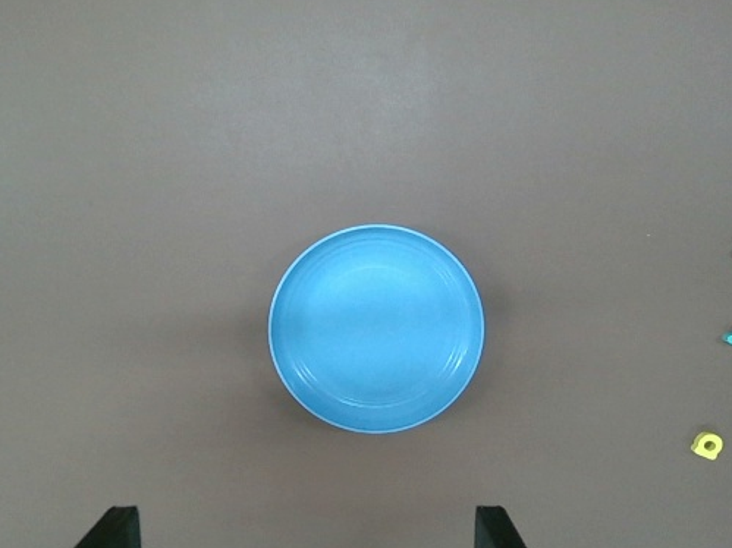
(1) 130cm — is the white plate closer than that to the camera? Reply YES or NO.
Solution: This photo doesn't show any white plate.
(2) the depth at point [637, 547], in cm? Use a full sentence.
Solution: The camera sees point [637, 547] at a depth of 58.7cm.
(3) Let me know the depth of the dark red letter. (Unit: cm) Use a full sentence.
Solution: This image doesn't seem to have a dark red letter in it.
(4) the depth at point [543, 189], in cm? Use a full sentence.
Solution: Point [543, 189] sits 52.7cm from the camera.
